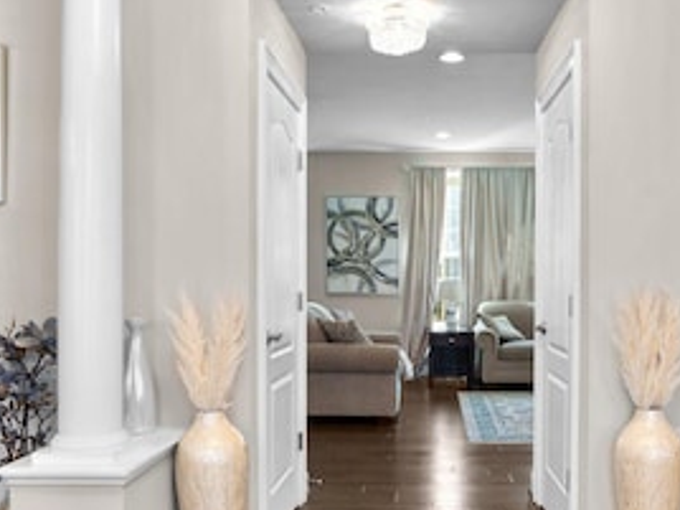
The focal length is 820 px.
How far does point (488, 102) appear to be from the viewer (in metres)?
7.03

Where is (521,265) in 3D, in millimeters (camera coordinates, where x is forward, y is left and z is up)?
(9594, -2167, -125)

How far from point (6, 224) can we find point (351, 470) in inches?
98.0

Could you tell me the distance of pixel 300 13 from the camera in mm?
3863

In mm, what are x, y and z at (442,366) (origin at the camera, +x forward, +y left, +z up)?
(9074, -1163, -1254)

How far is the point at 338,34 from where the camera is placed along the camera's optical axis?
413 cm

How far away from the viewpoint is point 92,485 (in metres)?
2.44

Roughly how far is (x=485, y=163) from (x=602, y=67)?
6.77m

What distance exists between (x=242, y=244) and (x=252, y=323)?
0.31 m

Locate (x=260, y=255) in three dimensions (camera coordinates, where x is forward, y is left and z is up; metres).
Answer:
(3.19, 0.29, 0.00)

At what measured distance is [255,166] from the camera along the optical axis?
10.4ft

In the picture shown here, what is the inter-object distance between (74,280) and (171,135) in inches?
28.5

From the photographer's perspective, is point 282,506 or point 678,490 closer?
point 678,490

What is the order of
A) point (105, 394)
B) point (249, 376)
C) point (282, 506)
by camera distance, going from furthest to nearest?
point (282, 506) > point (249, 376) > point (105, 394)

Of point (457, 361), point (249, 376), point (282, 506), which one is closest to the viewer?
point (249, 376)

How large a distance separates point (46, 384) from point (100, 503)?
0.64 m

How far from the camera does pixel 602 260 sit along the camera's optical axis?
291cm

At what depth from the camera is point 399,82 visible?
6.35 metres

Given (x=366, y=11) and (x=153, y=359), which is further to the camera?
(x=366, y=11)

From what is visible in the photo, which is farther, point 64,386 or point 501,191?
point 501,191

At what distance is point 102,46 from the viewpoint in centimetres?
264

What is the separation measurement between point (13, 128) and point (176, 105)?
2.07 feet

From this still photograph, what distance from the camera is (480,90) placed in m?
6.59
